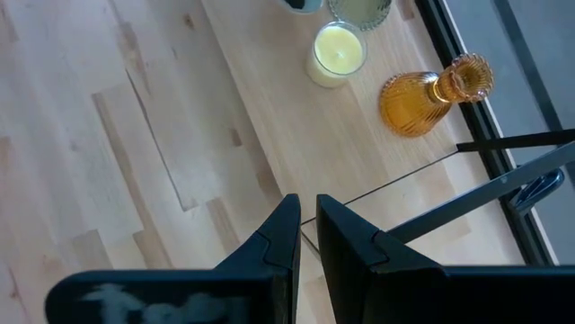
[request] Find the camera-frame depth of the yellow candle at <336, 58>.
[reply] 26.7 cm
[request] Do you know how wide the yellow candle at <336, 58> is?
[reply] 6.0 cm
